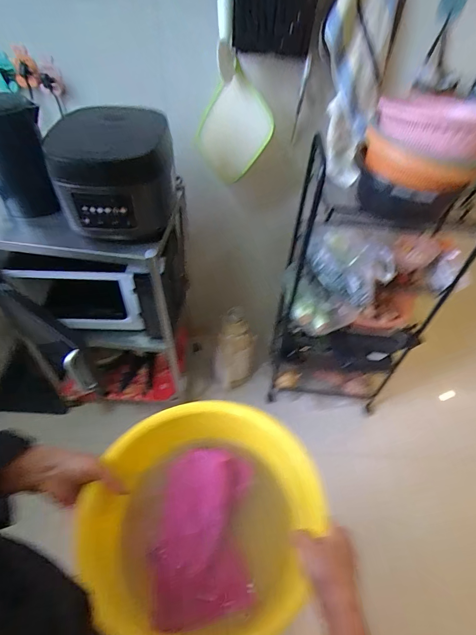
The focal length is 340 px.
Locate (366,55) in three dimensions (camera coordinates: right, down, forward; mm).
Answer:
(300, -611, 798)

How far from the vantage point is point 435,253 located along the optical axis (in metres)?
1.00

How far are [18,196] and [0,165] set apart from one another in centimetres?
8.6

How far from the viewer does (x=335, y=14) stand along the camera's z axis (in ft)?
2.53

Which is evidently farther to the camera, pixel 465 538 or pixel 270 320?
pixel 465 538

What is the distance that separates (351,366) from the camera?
127.0 centimetres

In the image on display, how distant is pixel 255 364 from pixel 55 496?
1.10m

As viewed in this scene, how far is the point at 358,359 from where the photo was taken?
4.077ft

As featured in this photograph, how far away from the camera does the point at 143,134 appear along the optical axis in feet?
2.16

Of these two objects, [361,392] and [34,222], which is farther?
[361,392]

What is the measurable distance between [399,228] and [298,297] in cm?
39.2

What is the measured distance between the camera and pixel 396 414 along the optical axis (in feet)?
6.73

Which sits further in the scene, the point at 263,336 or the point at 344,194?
the point at 263,336

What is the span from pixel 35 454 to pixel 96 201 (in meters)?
0.49

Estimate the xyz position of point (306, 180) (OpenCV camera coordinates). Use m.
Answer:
(0.202, -0.405, 1.008)

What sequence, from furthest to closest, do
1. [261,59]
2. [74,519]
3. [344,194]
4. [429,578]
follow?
1. [429,578]
2. [344,194]
3. [261,59]
4. [74,519]

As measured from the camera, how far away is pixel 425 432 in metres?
1.91

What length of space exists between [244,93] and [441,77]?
1.590 ft

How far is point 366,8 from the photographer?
2.514 ft

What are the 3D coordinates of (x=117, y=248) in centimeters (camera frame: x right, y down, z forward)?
(-28.7, -16.5, 81.3)

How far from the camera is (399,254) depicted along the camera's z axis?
1029 mm

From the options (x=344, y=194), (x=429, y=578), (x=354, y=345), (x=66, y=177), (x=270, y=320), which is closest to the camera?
(x=66, y=177)

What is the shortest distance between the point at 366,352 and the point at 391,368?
13.6 centimetres
